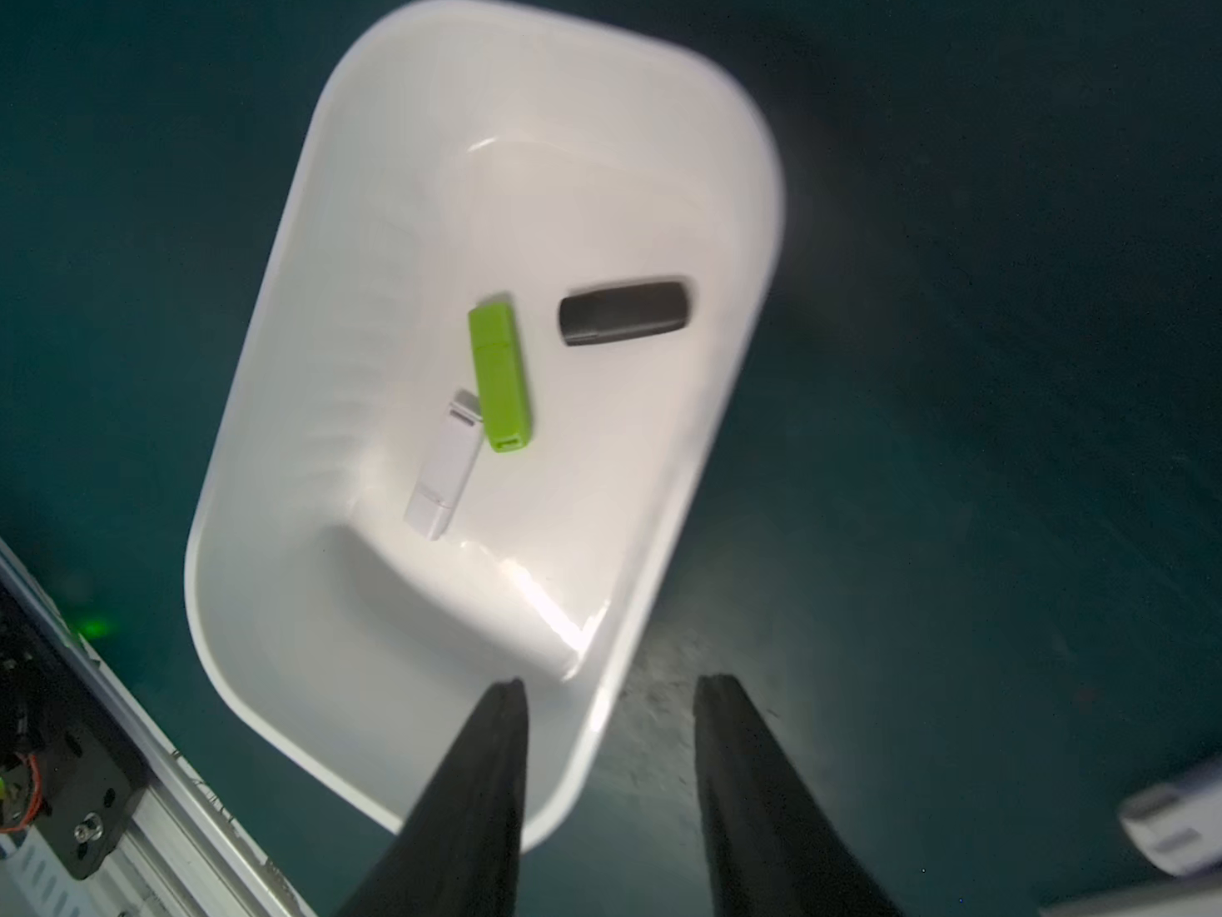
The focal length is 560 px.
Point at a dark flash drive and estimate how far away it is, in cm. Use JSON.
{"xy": [629, 311], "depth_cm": 21.5}
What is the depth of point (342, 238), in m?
0.204
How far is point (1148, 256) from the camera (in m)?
0.184
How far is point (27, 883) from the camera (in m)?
0.310
